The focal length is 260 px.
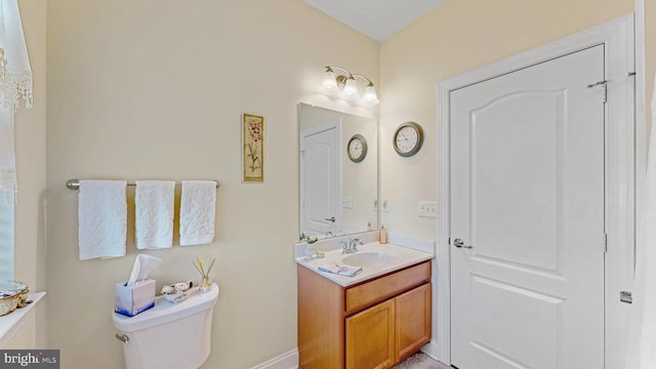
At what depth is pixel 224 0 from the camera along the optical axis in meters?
1.60

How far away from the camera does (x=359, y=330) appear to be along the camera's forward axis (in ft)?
5.13

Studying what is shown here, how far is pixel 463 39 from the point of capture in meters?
1.82

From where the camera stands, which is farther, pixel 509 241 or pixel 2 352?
pixel 509 241

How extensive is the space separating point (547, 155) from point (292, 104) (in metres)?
1.62

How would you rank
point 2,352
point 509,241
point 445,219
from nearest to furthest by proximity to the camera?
point 2,352 < point 509,241 < point 445,219

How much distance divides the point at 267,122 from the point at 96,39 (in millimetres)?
920

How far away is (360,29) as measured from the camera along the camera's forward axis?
2.25 meters

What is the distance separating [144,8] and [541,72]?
221 centimetres

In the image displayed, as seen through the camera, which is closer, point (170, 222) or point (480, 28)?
point (170, 222)

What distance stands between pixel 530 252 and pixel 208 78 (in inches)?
85.7

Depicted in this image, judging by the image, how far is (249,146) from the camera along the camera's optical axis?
1.69 metres

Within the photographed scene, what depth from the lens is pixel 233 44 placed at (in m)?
1.64

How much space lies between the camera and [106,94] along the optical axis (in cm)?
128

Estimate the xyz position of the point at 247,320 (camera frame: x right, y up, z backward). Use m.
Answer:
(-0.52, -0.88, -1.68)

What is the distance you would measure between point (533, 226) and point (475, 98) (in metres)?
0.89

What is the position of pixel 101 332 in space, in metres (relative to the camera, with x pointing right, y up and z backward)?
(-1.11, -0.73, -1.27)

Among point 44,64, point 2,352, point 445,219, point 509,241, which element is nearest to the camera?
point 2,352

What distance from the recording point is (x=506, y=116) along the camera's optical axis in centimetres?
160

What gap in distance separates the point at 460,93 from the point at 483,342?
170 cm

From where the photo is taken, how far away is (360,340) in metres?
1.57

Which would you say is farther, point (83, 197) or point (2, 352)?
point (83, 197)

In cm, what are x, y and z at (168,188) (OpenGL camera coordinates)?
(-84, -2, -136)
